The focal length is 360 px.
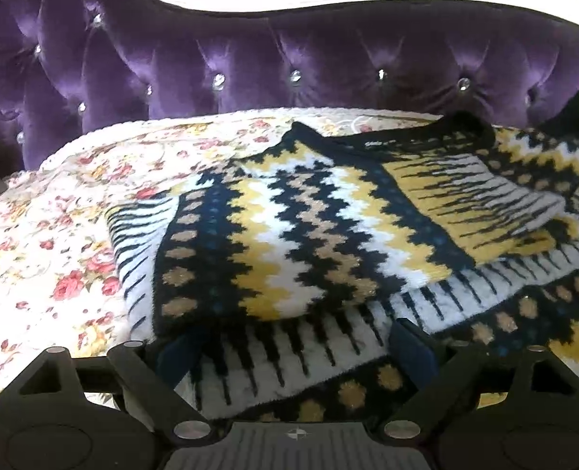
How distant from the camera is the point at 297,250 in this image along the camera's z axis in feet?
0.563

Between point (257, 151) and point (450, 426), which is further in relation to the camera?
point (257, 151)

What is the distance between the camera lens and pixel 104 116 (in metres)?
0.395

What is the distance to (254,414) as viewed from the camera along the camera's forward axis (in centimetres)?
11.7

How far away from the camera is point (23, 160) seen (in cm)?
39.0

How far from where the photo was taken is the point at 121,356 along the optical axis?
0.087 meters

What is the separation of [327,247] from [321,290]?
31mm

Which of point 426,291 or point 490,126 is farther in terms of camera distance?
point 490,126

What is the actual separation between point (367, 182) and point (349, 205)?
3.1 centimetres

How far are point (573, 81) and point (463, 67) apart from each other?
157 mm

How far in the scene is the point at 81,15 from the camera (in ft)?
1.087

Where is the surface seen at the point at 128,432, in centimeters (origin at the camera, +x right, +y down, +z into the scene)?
(-3.2, 3.9, 5.7)

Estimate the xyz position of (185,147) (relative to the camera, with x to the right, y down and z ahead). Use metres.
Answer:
(-0.098, -0.083, 0.320)

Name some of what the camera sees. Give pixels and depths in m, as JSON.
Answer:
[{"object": "purple tufted headboard", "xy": [253, 59], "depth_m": 0.372}, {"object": "knitted sweater", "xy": [300, 235], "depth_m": 0.182}, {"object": "floral bedspread", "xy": [14, 259], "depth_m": 0.203}]

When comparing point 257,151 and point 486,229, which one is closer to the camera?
point 486,229

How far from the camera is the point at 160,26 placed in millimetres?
359

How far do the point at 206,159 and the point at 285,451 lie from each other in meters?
0.281

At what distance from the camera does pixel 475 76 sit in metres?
0.330
